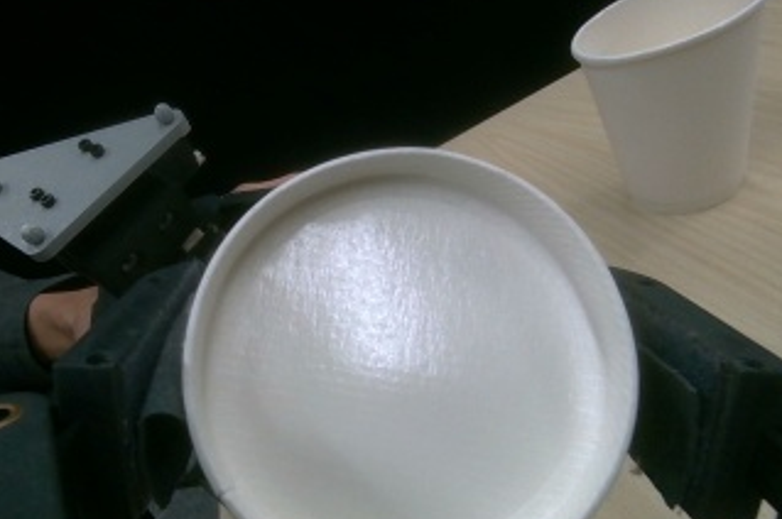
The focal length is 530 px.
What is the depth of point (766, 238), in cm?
26.8
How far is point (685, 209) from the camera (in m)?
0.30
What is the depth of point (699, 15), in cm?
28.9
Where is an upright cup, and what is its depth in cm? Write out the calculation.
Location: (672, 89)
Opposite edges: (584, 73), (754, 98)
Span in pixels = √((754 - 584)² + (98 - 73)²) = 172 px
Actual span ≈ 8.2 cm
Distance = focal length · actual span / span in pixels = 530 · 8.2 / 172 = 25.3 cm
